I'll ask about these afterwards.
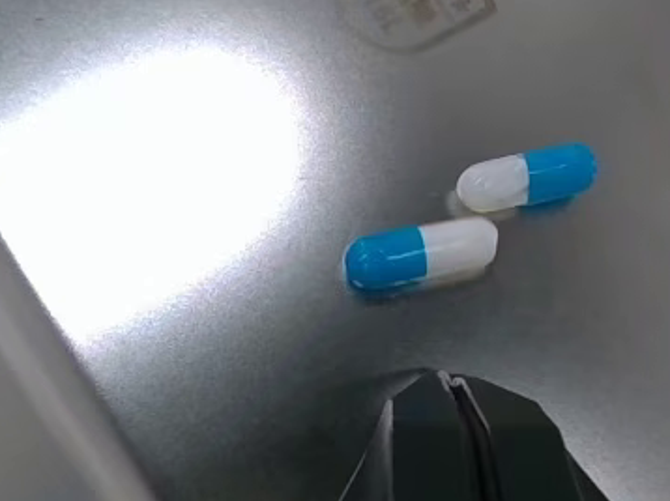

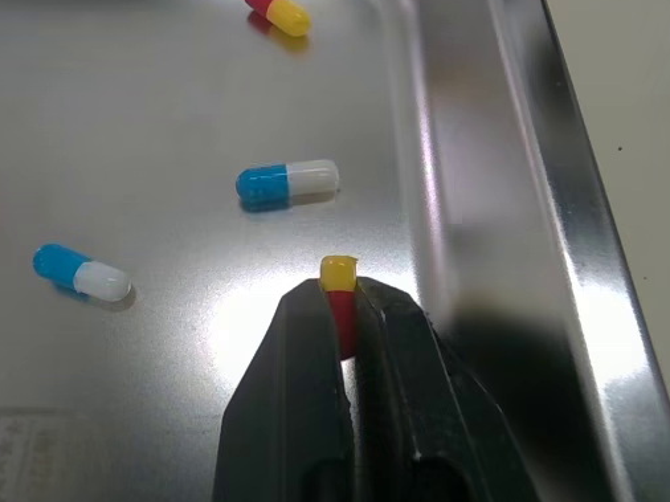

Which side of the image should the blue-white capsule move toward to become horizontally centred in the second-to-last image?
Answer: left
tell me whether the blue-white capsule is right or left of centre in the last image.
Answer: left
